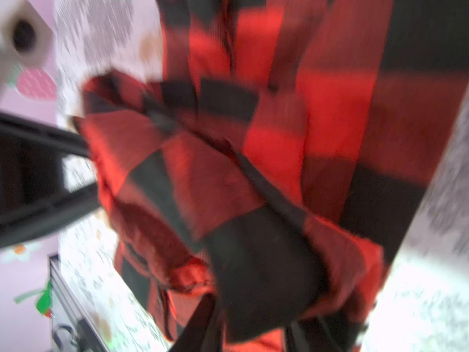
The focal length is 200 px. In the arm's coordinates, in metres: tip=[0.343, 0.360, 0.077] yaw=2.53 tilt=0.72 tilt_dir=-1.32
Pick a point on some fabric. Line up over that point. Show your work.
Fabric: at (287, 133)
Going straight down, the gripper lands at: (297, 244)
Offset right in the picture ≈ 0.004 m
Offset up in the picture ≈ 0.071 m
Picture right, in the arm's axes = (cos(yaw), sin(yaw)) = (cos(2.53), sin(2.53)) = (-0.819, 0.574)
Picture up, in the arm's axes = (-sin(yaw), cos(yaw)) = (-0.574, -0.819)
Move = offset right × picture right + offset up × picture up = 0.004 × (-0.819, 0.574) + 0.071 × (-0.574, -0.819) = (-0.044, -0.056) m
New position = tip + move = (0.343, 0.360) + (-0.044, -0.056) = (0.299, 0.304) m
Length of the move = √((-0.044)² + (-0.056)²) = 0.071 m
Lined up to begin with (within 0.02 m)? 0.071 ≥ 0.02, so no
